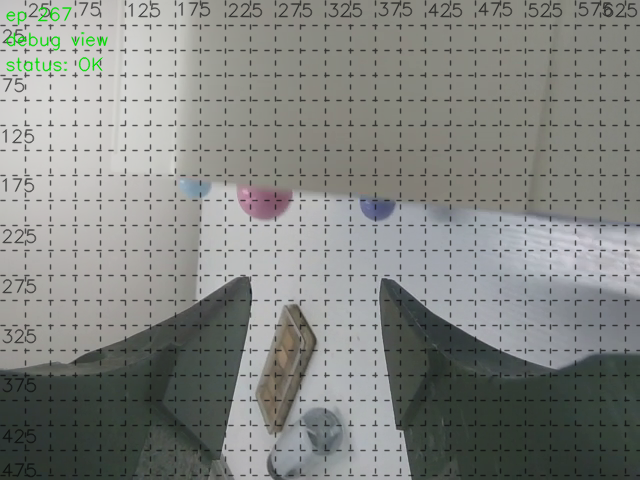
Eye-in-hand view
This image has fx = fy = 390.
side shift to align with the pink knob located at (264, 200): left 1.6 centimeters
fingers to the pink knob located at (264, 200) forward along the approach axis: 1.3 centimeters
